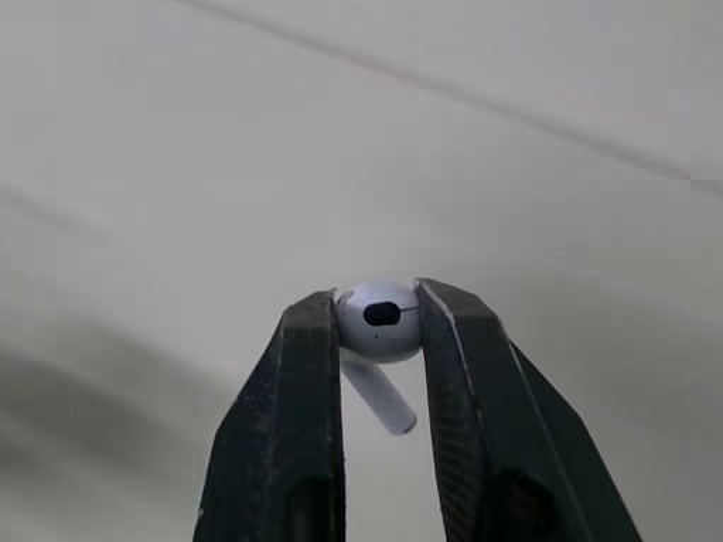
From the viewpoint of this photo, the spot at pixel (624, 149) is 0.202 metres away.
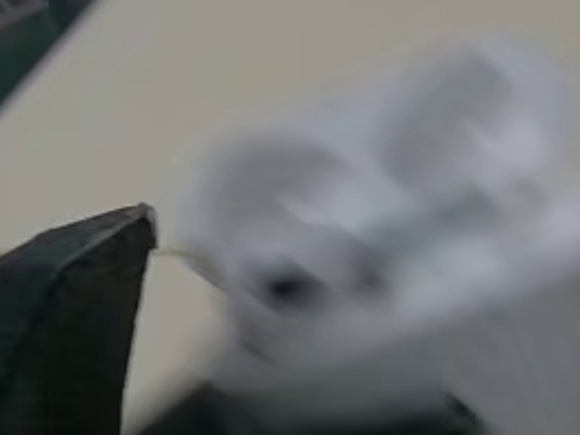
From the viewpoint of this photo, the spot at pixel (383, 302) is 0.102 metres away.
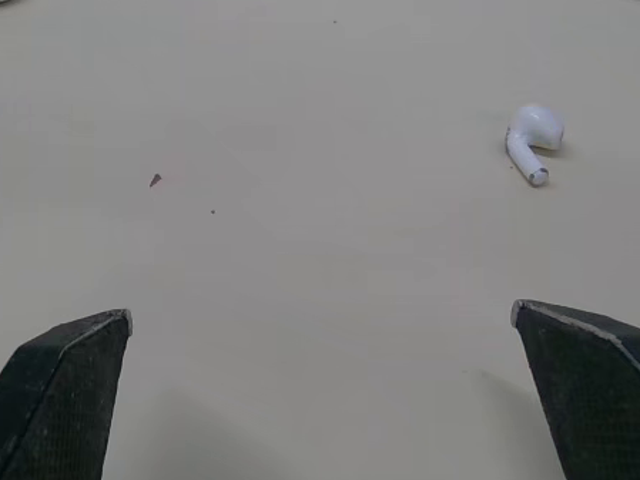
From the viewpoint of this photo, the spot at pixel (625, 455) is 0.072 metres away.
